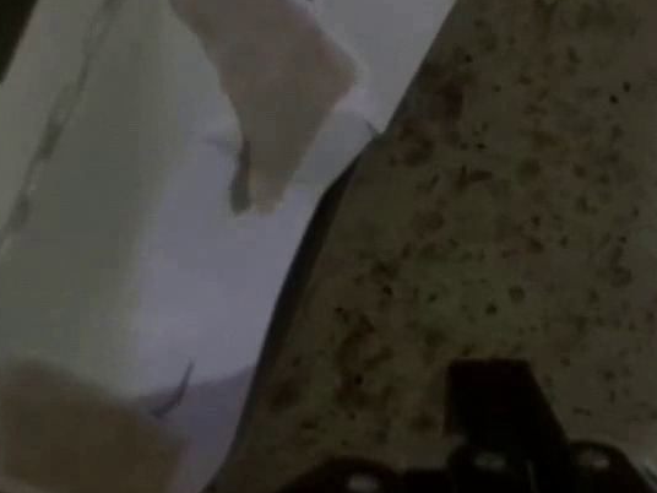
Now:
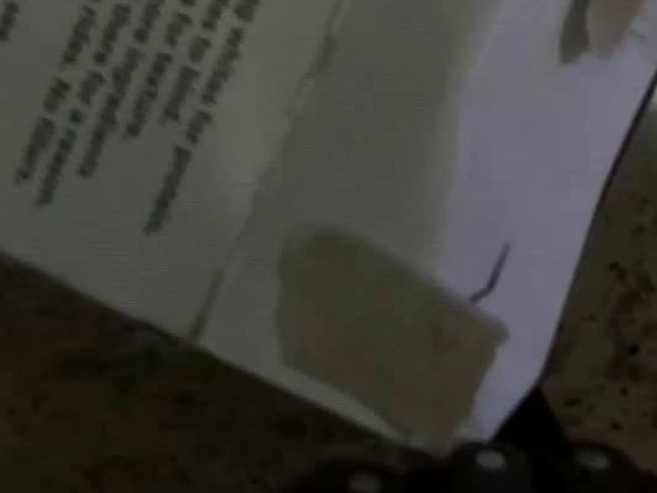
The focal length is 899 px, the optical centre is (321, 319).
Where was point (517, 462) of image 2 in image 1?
on the gripper
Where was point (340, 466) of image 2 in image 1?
on the gripper
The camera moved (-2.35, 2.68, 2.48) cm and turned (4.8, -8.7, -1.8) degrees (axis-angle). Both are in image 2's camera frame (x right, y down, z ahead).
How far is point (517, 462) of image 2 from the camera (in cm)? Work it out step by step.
In image 1: it moves with the camera, so can't triangulate
Estimated depth ≈ 12.8 cm
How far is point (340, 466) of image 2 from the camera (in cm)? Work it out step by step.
In image 1: it moves with the camera, so can't triangulate
Estimated depth ≈ 12.2 cm
